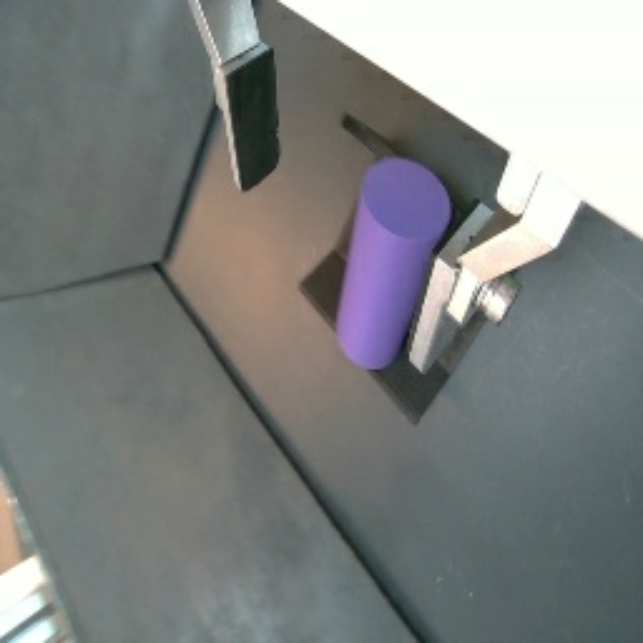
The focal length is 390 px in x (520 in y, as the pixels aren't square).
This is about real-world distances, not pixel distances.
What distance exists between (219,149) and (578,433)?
351 mm

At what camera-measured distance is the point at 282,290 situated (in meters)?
0.365

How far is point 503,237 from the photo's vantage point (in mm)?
92

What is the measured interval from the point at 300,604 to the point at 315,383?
0.140 metres

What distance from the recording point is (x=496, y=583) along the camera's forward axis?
0.949 ft

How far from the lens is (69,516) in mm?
354

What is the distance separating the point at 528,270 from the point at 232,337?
27.1 cm

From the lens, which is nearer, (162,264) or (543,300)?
(543,300)

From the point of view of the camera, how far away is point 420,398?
0.278 metres

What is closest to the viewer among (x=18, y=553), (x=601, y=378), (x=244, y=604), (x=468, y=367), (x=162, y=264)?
(x=601, y=378)

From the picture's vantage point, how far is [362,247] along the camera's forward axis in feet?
0.724

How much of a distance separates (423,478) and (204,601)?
198mm

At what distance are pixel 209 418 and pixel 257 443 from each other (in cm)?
5.2

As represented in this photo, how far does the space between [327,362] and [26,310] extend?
0.347m

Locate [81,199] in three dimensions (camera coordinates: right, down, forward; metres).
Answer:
(-0.240, -0.094, 0.400)

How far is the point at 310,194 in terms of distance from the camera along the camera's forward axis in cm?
34.1

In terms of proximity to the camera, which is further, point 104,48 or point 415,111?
point 104,48

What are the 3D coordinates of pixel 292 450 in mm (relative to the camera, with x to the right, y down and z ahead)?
(-21, 93, 376)

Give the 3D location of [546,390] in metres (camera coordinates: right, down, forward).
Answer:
(0.156, 0.035, 0.261)

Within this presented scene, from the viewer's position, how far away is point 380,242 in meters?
0.207

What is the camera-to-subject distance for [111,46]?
34.8 centimetres

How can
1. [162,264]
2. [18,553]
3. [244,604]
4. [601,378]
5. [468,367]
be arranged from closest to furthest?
[601,378] < [468,367] < [244,604] < [162,264] < [18,553]

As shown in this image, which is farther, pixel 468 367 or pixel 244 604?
pixel 244 604
